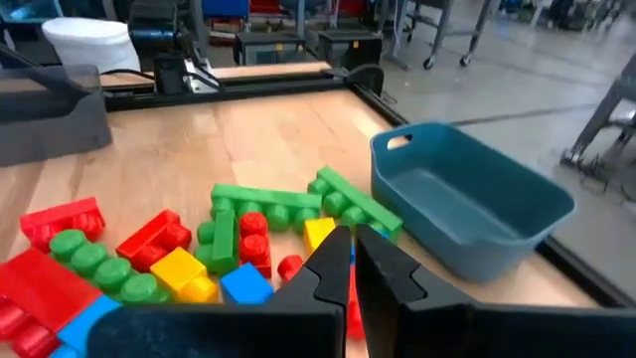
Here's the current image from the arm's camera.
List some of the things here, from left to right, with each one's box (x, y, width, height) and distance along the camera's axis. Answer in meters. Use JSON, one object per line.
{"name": "red toy block", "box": [0, 248, 101, 109], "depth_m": 0.250}
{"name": "red toy block", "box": [20, 197, 85, 56], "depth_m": 0.307}
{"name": "white bucket", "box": [42, 17, 98, 56], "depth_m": 1.604}
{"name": "green toy block", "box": [50, 230, 120, 73], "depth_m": 0.262}
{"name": "red toy block", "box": [115, 210, 77, 62], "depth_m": 0.315}
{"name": "yellow toy block", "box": [150, 247, 68, 55], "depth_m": 0.274}
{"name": "green toy block", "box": [195, 210, 43, 65], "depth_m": 0.301}
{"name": "green toy block", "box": [211, 184, 111, 50], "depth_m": 0.357}
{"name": "blue toy block", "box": [221, 263, 52, 41], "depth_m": 0.275}
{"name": "red toy block", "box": [239, 235, 32, 43], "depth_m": 0.299}
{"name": "red toy block", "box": [239, 212, 29, 26], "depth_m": 0.324}
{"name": "green toy block", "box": [307, 166, 95, 77], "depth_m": 0.379}
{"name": "teal plastic bin", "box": [371, 123, 204, 159], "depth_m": 0.419}

